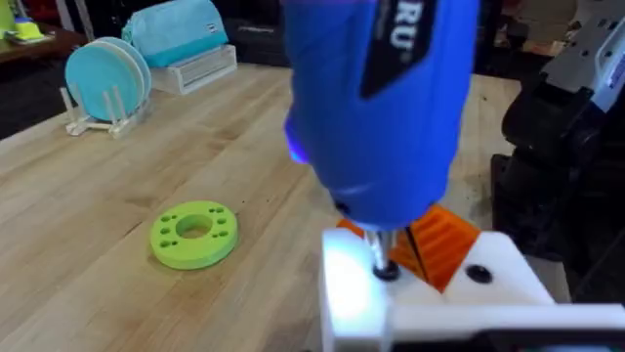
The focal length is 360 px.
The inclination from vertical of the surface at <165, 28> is 25°.
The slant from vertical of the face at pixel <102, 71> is 9°.
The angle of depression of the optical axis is 36°.
